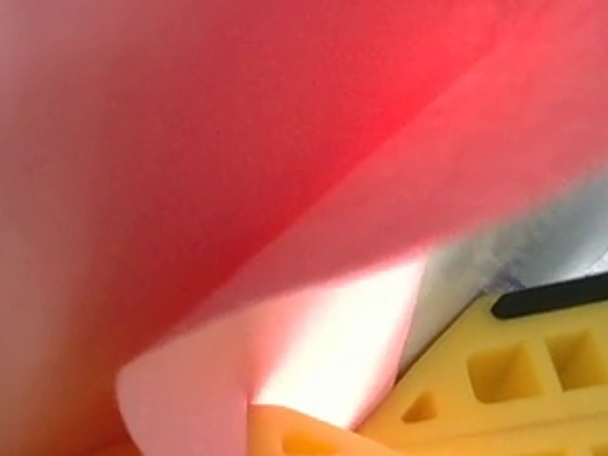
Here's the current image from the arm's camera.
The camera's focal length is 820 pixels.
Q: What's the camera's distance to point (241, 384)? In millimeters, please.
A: 87 millimeters.
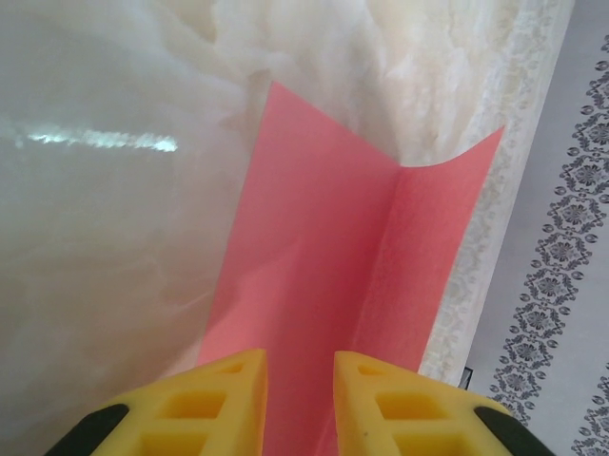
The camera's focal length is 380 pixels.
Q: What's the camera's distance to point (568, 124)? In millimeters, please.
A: 553 millimeters.
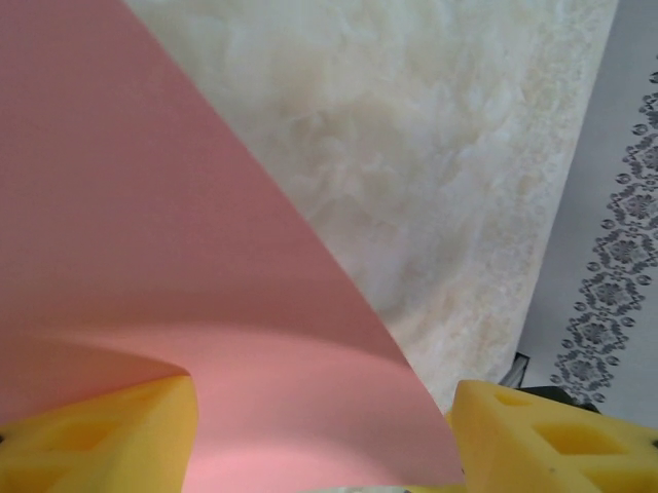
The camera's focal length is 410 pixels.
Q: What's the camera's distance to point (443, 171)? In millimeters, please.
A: 221 millimeters.
